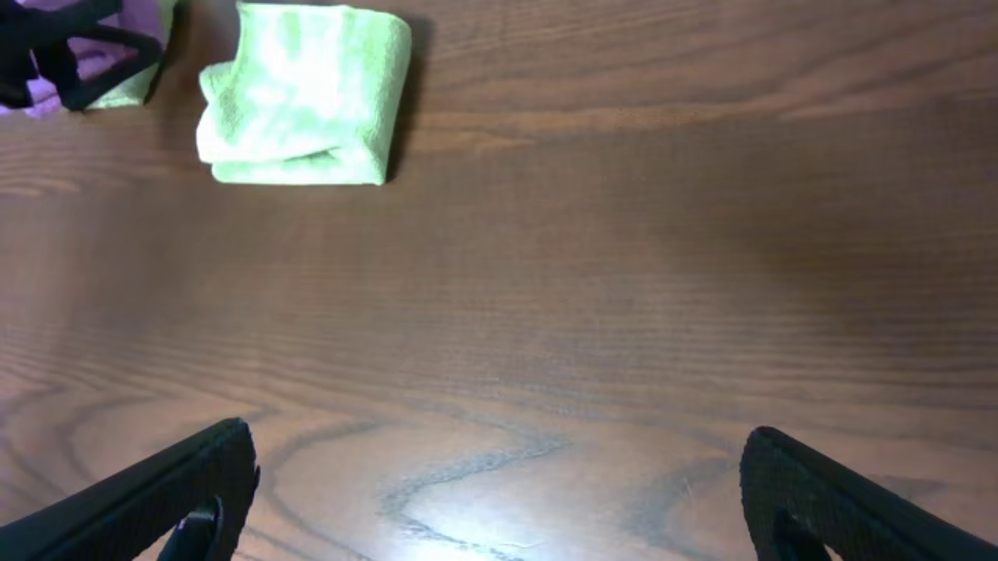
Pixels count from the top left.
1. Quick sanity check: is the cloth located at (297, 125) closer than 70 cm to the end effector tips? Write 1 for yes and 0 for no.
1
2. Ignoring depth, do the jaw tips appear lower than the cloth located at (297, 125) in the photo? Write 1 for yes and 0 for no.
1
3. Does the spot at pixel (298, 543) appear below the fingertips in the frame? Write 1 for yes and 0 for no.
1
